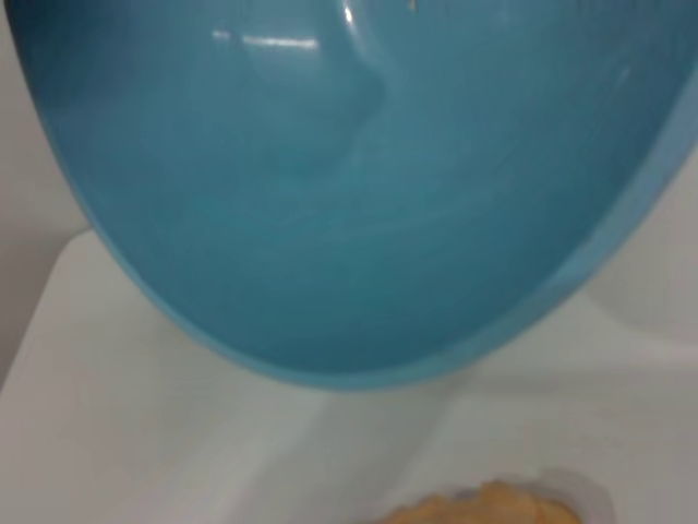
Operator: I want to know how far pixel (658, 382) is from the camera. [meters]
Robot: 0.225 meters
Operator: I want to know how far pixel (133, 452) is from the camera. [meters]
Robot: 0.421 meters
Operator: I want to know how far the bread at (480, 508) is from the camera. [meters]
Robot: 0.243 meters
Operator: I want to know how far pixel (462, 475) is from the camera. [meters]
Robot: 0.257 meters
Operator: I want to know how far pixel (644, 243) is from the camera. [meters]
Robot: 0.252 meters
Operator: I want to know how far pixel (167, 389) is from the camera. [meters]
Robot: 0.429 meters
